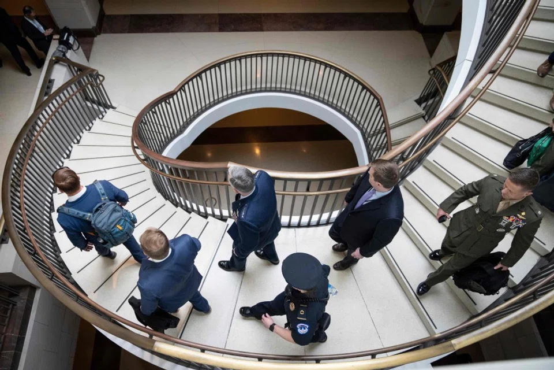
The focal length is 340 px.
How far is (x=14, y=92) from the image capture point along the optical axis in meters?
7.87

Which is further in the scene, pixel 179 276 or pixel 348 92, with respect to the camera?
pixel 348 92

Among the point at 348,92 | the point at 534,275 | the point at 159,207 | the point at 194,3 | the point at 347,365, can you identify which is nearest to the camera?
the point at 347,365

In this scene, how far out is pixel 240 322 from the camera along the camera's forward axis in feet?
11.9

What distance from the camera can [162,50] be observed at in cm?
946

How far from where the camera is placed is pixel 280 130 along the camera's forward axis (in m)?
11.4

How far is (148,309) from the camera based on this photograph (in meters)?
2.94

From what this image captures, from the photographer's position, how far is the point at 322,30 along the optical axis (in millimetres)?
10156

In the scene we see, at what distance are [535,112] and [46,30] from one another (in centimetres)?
927

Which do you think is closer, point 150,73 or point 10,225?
point 10,225

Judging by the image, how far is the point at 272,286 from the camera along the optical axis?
392 cm

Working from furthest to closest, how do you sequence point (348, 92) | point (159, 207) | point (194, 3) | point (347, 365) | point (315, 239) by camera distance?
1. point (194, 3)
2. point (348, 92)
3. point (159, 207)
4. point (315, 239)
5. point (347, 365)

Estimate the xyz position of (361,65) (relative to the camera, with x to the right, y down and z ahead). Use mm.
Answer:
(2299, -3240, 9375)

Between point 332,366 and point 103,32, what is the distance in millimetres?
10528

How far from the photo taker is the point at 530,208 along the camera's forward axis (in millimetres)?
2816

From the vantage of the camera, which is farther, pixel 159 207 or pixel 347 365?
pixel 159 207

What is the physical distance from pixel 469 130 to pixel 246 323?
3874mm

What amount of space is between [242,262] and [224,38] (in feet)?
25.9

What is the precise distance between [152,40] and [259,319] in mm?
8809

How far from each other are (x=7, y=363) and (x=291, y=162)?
786 centimetres

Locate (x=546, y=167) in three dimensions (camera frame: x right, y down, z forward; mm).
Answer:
(2729, -178, 3488)

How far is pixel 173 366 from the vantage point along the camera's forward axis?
3.58m

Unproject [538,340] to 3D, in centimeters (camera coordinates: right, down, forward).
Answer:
(407, 242, 536)
